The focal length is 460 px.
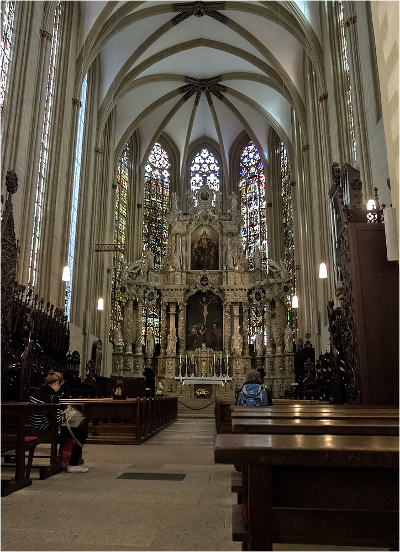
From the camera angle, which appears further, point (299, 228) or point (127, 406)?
point (299, 228)

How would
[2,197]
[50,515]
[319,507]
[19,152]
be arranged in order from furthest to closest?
[19,152] > [2,197] > [50,515] > [319,507]

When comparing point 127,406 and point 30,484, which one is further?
point 127,406

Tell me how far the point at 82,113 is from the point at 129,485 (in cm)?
1870

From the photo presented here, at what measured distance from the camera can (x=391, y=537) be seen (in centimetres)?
150

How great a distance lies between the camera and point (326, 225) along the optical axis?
16812 mm

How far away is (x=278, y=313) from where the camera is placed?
22203 mm

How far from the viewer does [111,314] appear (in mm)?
23406

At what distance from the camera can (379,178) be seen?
11.1 m

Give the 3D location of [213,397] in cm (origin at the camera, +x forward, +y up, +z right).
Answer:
(2066, -545, 61)

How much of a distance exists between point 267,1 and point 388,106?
1832 centimetres

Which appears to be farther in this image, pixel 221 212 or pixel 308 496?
pixel 221 212

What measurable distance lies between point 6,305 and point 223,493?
688cm

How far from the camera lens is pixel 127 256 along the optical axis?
26375 millimetres

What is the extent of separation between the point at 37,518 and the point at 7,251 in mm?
7430

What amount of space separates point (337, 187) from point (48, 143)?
11177 millimetres

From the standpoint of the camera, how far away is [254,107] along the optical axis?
1013 inches

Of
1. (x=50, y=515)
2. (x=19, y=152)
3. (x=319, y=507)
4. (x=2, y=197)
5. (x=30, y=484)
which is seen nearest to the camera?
(x=319, y=507)

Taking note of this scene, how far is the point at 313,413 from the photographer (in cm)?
306

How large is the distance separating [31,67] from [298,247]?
13730 millimetres

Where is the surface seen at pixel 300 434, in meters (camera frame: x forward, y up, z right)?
(2.07, -0.71, 0.45)

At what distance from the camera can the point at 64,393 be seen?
39.4 ft

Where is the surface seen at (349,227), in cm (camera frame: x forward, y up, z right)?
(616, 64, 199)
